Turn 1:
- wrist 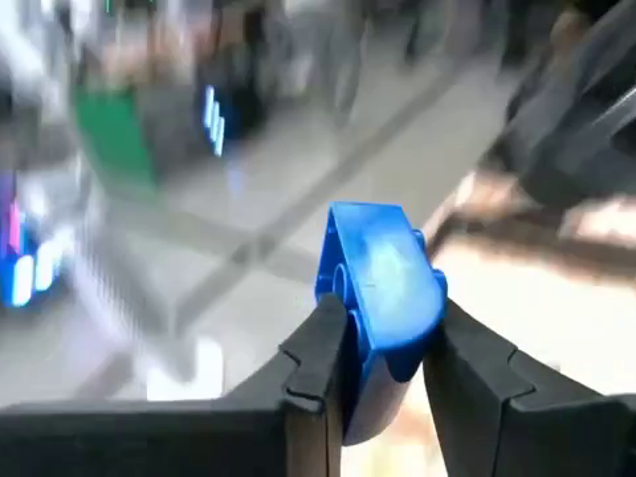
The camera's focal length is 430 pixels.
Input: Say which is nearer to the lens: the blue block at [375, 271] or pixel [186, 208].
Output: The blue block at [375, 271].
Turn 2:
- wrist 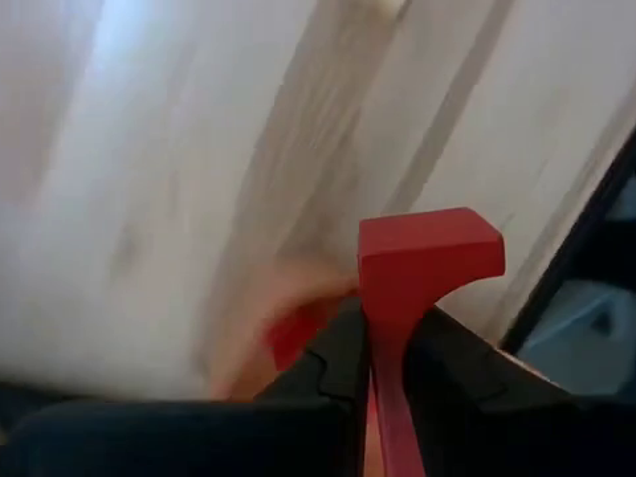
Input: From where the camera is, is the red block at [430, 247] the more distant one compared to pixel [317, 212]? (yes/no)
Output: No.
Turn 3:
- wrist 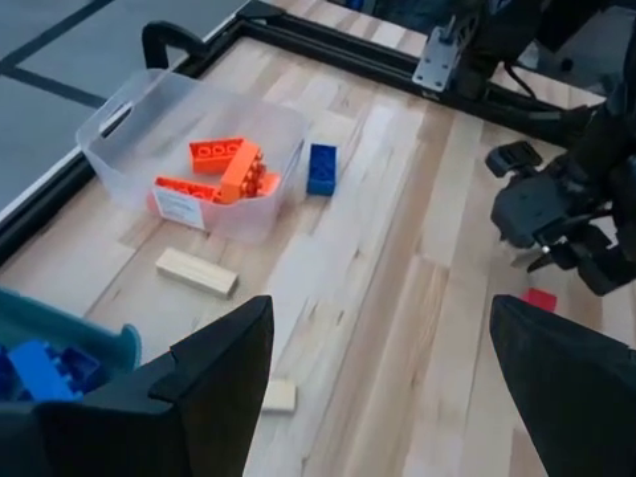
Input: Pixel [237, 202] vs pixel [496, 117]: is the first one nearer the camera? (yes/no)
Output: Yes.
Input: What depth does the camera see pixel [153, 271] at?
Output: 0.43 m.
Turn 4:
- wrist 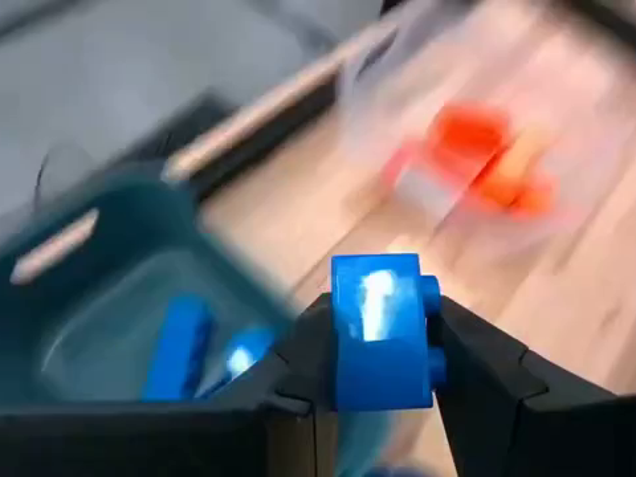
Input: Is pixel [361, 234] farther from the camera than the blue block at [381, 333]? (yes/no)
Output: Yes.
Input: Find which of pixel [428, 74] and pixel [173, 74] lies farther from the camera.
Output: Pixel [173, 74].
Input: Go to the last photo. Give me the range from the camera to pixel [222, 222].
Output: 0.34 m.
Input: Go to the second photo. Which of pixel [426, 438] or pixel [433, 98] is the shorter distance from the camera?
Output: Pixel [426, 438].
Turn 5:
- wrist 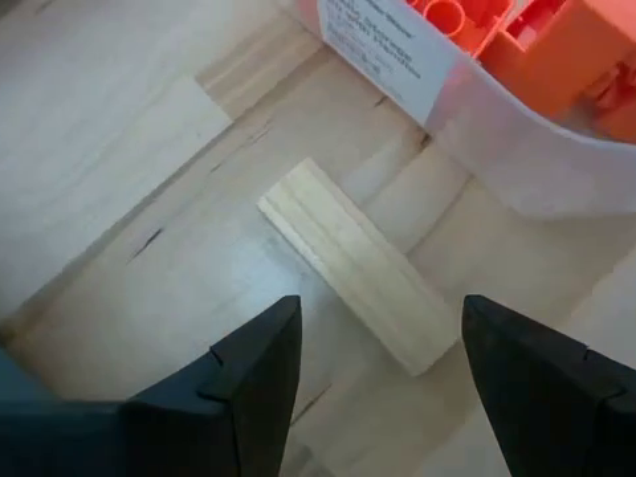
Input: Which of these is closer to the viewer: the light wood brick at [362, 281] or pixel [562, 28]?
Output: Pixel [562, 28].
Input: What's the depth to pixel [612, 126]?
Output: 0.14 m.
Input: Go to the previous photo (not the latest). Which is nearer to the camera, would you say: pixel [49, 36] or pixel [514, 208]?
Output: Pixel [514, 208].
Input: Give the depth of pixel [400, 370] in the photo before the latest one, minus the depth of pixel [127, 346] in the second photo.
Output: -0.19 m.
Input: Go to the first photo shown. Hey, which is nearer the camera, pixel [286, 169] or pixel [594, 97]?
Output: Pixel [594, 97].
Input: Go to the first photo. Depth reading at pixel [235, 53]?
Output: 3.54 m.
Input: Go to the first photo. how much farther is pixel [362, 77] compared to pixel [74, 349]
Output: 2.44 m.
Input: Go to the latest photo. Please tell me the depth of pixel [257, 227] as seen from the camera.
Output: 0.15 m.
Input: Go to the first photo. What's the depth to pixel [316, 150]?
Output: 3.36 m.
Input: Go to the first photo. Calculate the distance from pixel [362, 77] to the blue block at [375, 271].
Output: 4.83 m.
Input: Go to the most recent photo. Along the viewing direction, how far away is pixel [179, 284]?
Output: 0.15 m.
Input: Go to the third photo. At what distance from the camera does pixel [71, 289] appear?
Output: 0.41 m.
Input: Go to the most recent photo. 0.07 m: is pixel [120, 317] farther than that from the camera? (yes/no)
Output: Yes.
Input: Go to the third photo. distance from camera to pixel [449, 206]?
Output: 0.53 m.
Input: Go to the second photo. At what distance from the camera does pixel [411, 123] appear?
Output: 0.26 m.
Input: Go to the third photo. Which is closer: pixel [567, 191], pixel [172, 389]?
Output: Pixel [172, 389].
